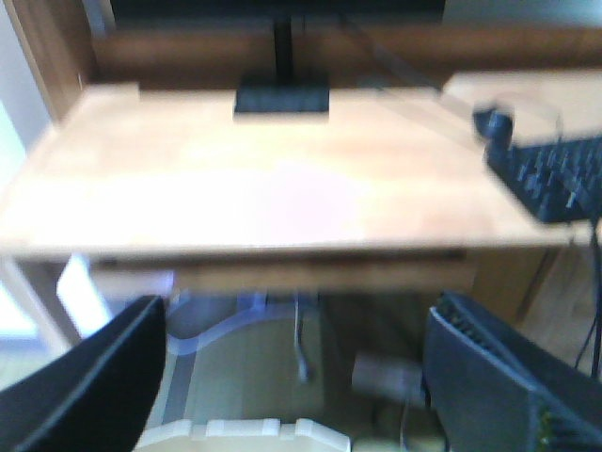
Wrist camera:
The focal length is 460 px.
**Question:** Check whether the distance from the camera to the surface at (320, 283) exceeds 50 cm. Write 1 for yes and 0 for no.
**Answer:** 1

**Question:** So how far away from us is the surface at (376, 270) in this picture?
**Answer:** 62.9 cm

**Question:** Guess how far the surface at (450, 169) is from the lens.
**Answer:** 68.9 cm

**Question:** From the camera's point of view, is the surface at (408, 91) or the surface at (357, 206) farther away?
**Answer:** The surface at (408, 91)

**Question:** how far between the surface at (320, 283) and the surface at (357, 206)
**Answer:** 11.7 cm

